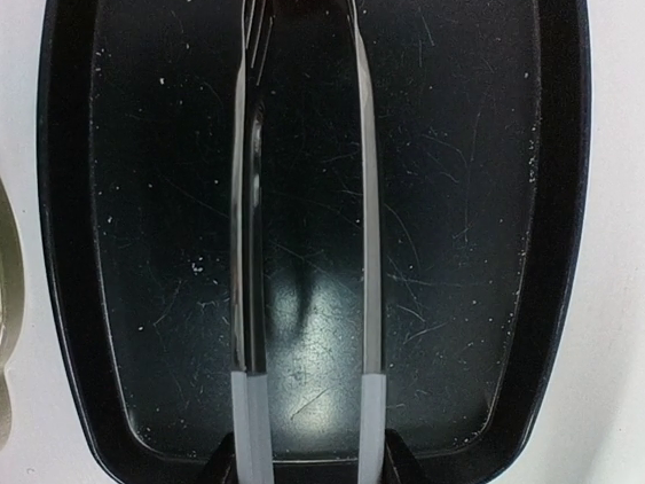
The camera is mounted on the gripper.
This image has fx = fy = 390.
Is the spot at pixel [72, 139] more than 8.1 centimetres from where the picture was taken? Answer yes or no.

yes

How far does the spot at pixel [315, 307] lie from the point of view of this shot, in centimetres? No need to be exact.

18 centimetres

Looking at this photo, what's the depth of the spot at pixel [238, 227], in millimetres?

169 millimetres

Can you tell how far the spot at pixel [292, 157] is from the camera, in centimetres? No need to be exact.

16 centimetres

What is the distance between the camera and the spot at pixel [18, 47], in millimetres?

140 millimetres

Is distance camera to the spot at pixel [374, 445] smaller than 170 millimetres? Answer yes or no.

yes

